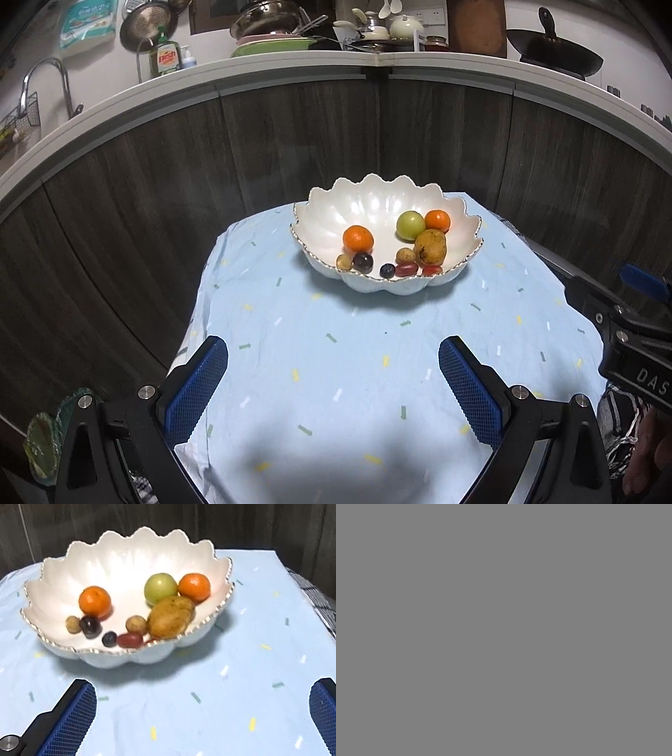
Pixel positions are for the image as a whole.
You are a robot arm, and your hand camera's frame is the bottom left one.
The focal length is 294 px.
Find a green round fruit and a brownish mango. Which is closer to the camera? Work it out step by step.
Green round fruit: at (160, 588), depth ≈ 38.8 cm
Brownish mango: at (171, 616), depth ≈ 34.4 cm
Comparison: 34.4 < 38.8
Answer: brownish mango
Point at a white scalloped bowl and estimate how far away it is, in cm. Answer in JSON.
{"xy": [122, 562], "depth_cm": 47.3}
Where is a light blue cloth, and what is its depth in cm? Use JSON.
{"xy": [198, 729], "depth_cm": 26.5}
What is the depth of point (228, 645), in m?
0.358
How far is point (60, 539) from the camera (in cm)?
58.9
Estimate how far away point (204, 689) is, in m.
0.305
